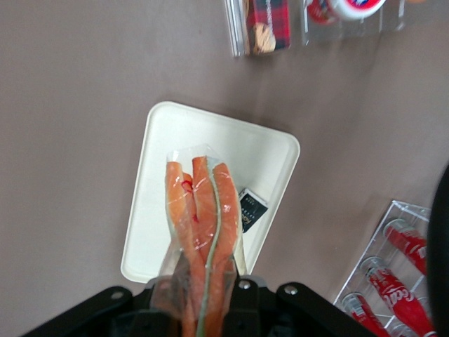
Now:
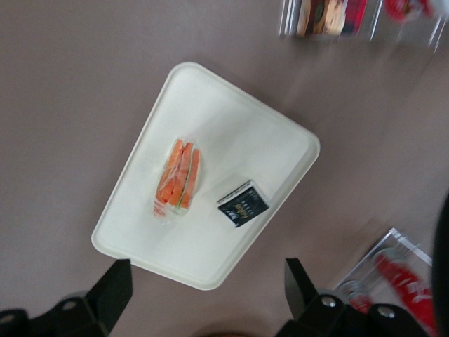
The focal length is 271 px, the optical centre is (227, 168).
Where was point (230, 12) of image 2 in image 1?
[185, 51]
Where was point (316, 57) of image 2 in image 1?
[272, 67]
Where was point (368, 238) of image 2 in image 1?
[373, 214]
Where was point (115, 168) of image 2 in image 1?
[125, 206]
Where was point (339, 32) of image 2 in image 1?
[272, 50]
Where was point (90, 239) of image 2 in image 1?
[120, 272]
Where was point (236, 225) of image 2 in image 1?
[243, 231]
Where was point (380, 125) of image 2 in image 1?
[351, 109]
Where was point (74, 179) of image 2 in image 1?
[94, 223]
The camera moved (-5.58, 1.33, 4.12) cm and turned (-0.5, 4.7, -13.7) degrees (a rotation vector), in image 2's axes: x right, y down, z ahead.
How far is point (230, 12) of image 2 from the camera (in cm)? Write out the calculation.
Match in image 1: (185, 51)
Lens distortion: small
With the camera's turn undone = (185, 51) rotated by (0.5, -4.7, 13.7) degrees = (192, 37)
Disparity in x = 192 - 230 = -38 px
Pixels from centre = 192 - 227 = -35 px
Depth = (focal length * move right - pixels from centre * move ahead) / disparity = (271 * (-5.58) - (-35) * 4.12) / (-38) = (-1512.18 - (-144.2)) / (-38) = -1367.98 / (-38) = 36.0 cm
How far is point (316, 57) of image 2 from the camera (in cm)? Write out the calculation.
Match in image 1: (272, 67)
Lens distortion: small
With the camera's turn undone = (272, 67) rotated by (0.5, -4.7, 13.7) degrees = (272, 76)
Disparity in x = 272 - 316 = -44 px
Pixels from centre = 272 - 227 = 45 px
Depth = (focal length * move right - pixels from centre * move ahead) / disparity = (271 * (-5.58) - 45 * 4.12) / (-44) = (-1512.18 - 185.4) / (-44) = -1697.58 / (-44) = 38.6 cm
